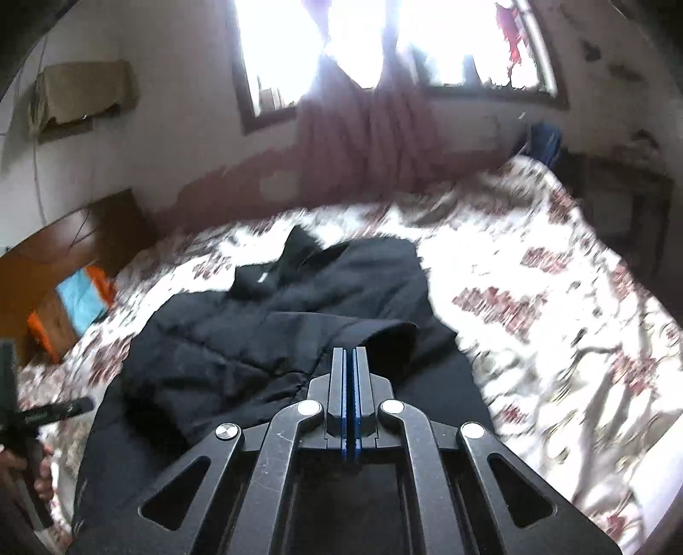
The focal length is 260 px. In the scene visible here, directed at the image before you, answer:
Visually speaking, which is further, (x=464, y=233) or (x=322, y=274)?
(x=464, y=233)

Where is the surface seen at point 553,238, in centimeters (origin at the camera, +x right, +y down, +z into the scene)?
(59.0, -13.4, 55.6)

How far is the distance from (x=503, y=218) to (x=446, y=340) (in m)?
0.708

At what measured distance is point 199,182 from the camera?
1201mm

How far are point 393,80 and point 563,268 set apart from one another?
1.001 meters

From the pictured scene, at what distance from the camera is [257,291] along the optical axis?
0.471 metres

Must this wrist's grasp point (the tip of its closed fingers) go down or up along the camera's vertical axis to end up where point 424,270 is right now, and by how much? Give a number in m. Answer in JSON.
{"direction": "up", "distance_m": 0.056}

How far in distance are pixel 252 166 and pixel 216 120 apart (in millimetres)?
345

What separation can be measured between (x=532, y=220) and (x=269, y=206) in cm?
115.5

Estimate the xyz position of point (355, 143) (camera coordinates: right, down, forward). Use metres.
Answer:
(0.056, -0.620, 1.024)

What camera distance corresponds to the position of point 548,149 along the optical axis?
0.709m

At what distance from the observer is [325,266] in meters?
0.401

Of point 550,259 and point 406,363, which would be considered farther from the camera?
point 550,259

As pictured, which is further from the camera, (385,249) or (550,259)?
(550,259)

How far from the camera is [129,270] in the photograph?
1.034 metres

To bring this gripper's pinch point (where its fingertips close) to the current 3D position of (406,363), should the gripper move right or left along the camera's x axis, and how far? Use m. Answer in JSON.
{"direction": "right", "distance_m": 0.058}

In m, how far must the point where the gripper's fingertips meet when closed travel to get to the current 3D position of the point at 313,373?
0.107

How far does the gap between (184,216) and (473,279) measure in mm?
1494

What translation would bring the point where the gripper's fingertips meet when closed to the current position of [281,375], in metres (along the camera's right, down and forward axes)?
(-0.059, 0.048, 0.105)

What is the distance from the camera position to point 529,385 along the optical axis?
22.7cm

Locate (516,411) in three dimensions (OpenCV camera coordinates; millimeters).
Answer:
(177, 128, 202)

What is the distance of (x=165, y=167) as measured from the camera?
1.149 m

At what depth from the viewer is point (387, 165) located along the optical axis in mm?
1051

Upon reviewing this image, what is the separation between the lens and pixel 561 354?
246 mm

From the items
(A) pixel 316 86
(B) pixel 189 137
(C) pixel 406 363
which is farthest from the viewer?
(B) pixel 189 137

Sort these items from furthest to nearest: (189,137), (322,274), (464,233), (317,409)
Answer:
(189,137) → (464,233) → (322,274) → (317,409)

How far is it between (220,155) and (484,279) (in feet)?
4.302
